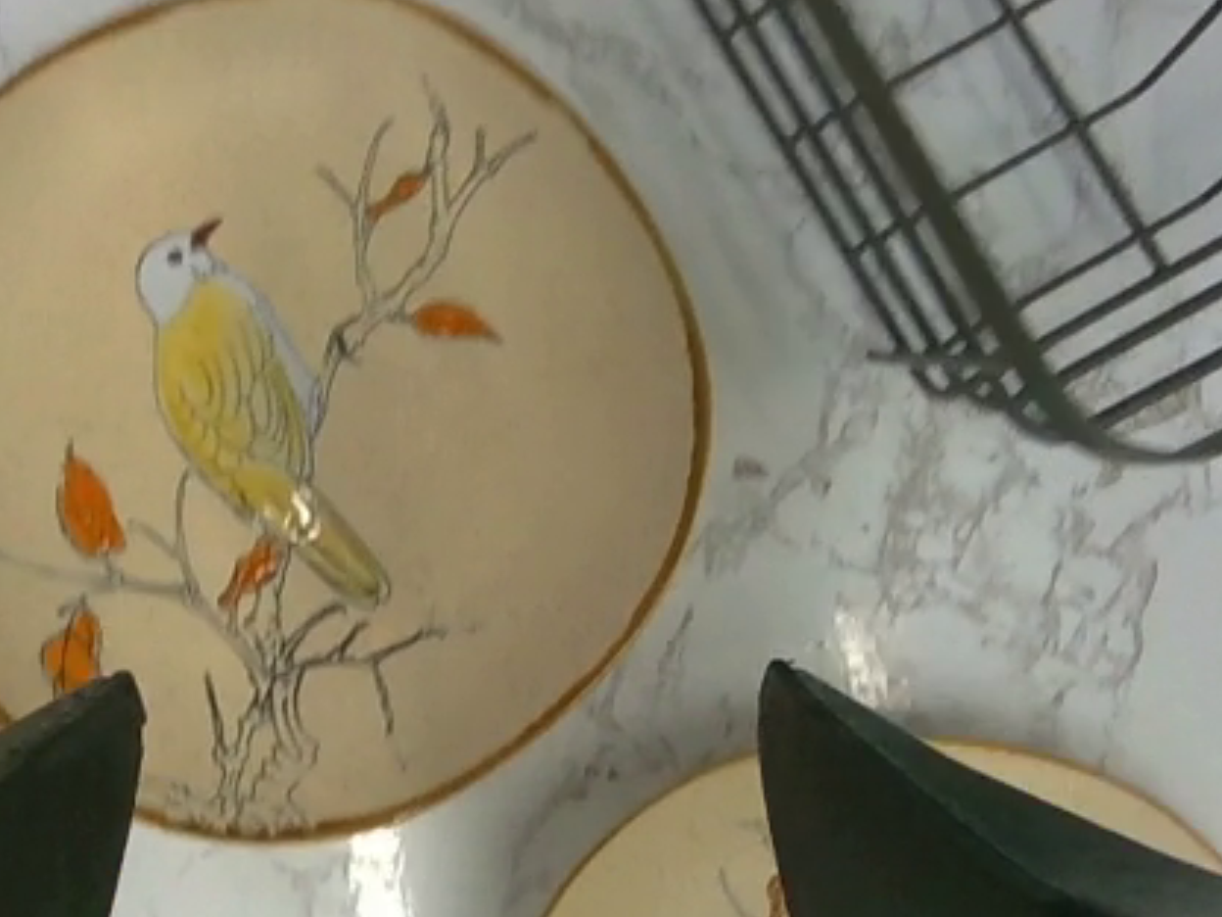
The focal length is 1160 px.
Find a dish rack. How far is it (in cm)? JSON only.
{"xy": [1064, 92], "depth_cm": 29.1}
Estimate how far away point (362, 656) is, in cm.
28.3
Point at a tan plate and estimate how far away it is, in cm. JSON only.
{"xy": [280, 383], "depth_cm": 28.3}
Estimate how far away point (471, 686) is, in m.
0.276
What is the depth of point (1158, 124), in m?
0.291
